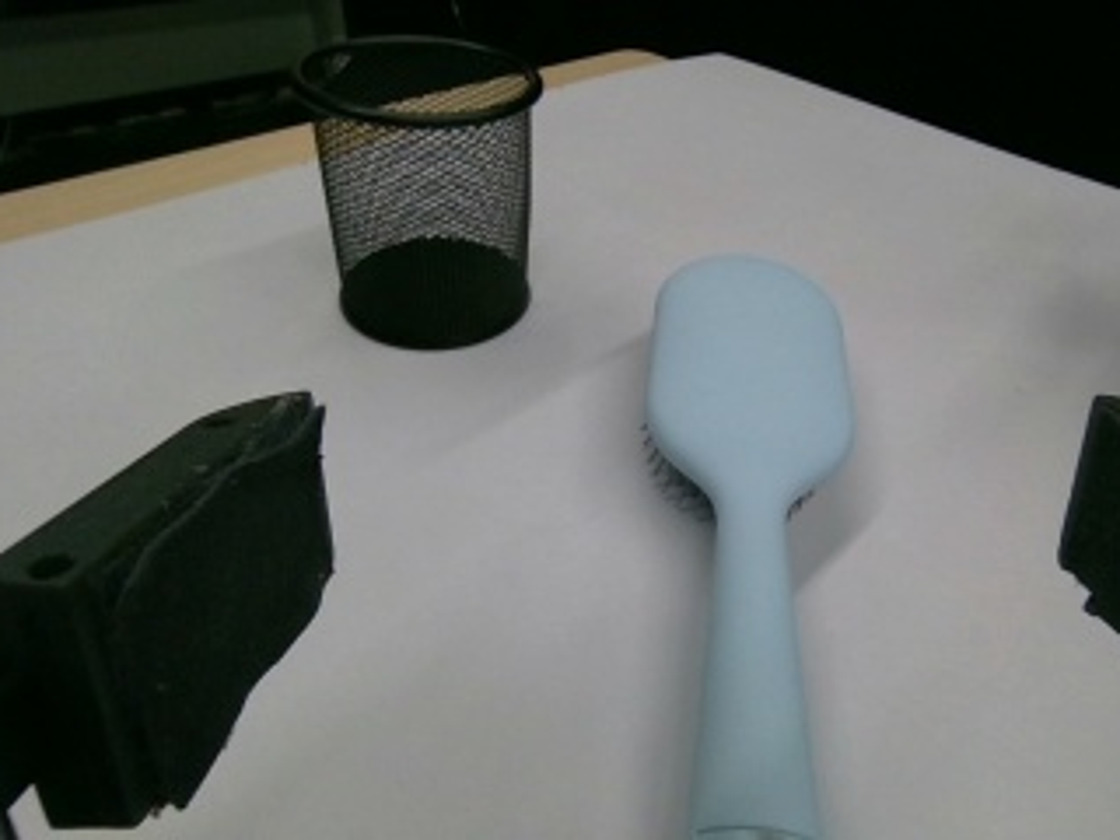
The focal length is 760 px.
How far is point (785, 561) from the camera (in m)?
0.217
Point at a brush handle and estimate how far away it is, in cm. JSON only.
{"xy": [754, 775], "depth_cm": 16.9}
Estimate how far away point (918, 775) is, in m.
0.203
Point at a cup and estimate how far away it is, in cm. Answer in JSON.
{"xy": [372, 82], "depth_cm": 30.3}
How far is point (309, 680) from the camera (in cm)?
20.5
